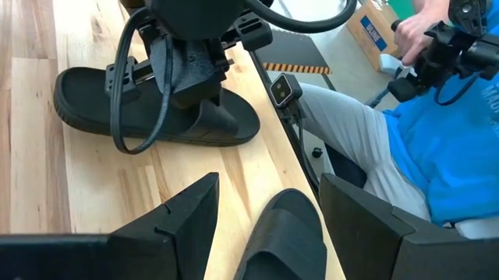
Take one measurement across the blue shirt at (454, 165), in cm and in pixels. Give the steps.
Real size ~ 27.4 cm
Endpoints: (443, 107), (464, 219)
Size in the image = sqrt((464 - 443)**2 + (219 - 107)**2) = 114 px
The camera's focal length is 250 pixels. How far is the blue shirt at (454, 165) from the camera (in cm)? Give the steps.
Distance from the camera = focal length * real size / size in the image = 250 * 27.4 / 114 = 60.1 cm
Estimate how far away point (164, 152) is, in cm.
32.9
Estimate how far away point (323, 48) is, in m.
2.612
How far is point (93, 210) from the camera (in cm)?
26.2
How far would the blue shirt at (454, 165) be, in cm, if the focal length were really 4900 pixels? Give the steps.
Distance from the camera = focal length * real size / size in the image = 4900 * 27.4 / 114 = 1177.7 cm
